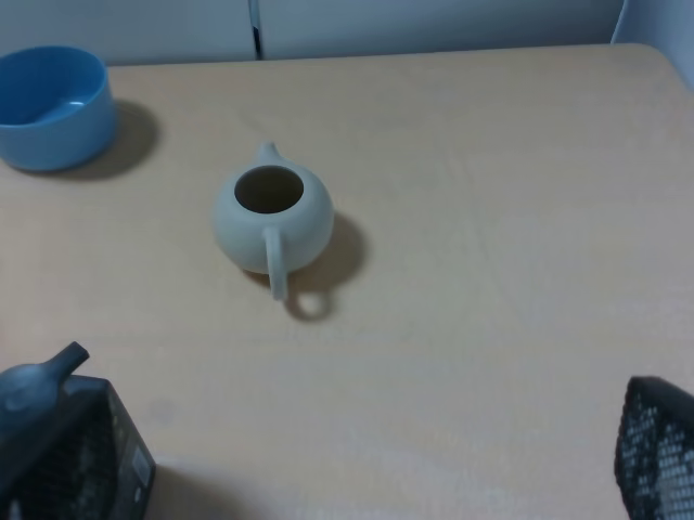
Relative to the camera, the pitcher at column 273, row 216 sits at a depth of 43.6 centimetres.
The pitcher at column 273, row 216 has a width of 8.0 centimetres.
